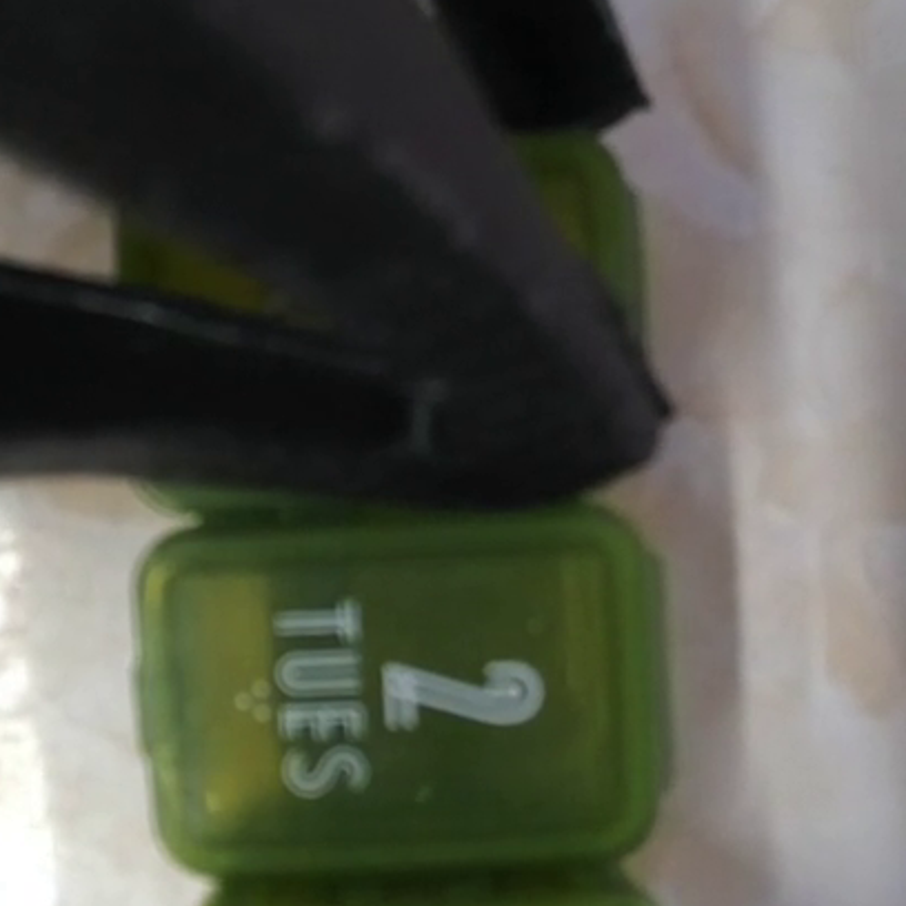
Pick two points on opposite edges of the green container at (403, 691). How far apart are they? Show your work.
Actual size ≈ 4.1 cm
Edges: (141, 706), (665, 680)
Size in the image = sqrt((665 - 141)^2 + (706 - 680)^2) = 525 px
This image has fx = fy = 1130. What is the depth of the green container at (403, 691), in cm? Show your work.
Distance = focal length * actual size / size in the image = 1130 * 4.1 / 525 = 8.8 cm
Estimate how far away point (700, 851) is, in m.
0.11
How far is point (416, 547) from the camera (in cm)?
8.4
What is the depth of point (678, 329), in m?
0.11
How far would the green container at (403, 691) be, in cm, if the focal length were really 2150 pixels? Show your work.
Distance = focal length * actual size / size in the image = 2150 * 4.1 / 525 = 16.8 cm
